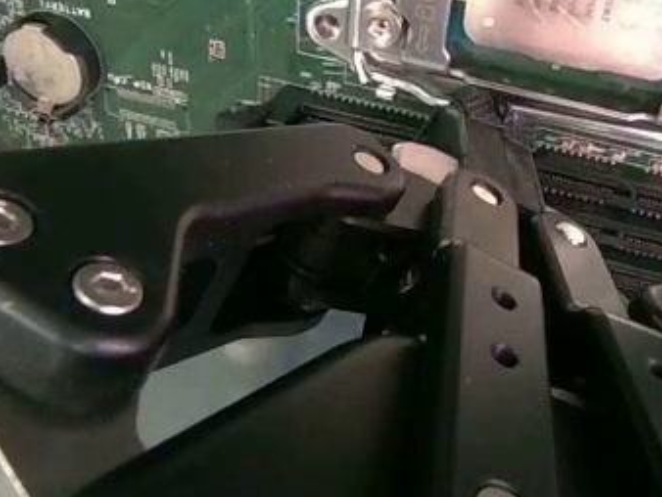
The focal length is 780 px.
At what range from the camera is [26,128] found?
20.4 centimetres

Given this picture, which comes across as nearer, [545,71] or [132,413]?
[132,413]

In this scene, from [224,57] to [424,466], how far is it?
0.12 meters

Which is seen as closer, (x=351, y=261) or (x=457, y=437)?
(x=457, y=437)

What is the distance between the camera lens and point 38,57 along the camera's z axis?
179 millimetres

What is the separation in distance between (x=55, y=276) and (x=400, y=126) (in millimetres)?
102

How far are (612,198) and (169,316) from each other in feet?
0.35

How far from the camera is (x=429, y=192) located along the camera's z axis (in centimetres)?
12.1

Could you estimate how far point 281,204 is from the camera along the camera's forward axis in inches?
3.78

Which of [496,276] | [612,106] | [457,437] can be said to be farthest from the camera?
[612,106]

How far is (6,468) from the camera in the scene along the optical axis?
0.221ft

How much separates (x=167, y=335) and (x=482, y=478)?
0.03 meters

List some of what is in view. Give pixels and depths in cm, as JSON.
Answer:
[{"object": "coin battery", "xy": [49, 67], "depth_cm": 18.0}]

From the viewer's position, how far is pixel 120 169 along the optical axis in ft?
0.28

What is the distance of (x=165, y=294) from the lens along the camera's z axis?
75mm

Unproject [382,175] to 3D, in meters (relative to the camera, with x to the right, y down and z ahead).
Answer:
(0.007, -0.010, 0.110)

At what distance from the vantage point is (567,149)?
0.15 m

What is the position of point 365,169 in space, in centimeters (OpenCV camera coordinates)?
(0.5, -1.1, 10.9)
